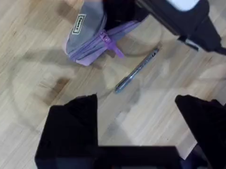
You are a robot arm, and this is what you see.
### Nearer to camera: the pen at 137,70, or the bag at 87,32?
bag

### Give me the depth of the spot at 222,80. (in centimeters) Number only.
47.5

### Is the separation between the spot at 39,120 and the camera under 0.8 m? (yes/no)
yes

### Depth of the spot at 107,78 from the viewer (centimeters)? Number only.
39.2

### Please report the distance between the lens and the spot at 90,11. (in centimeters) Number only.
30.8

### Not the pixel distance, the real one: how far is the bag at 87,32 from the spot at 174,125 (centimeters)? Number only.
31.4

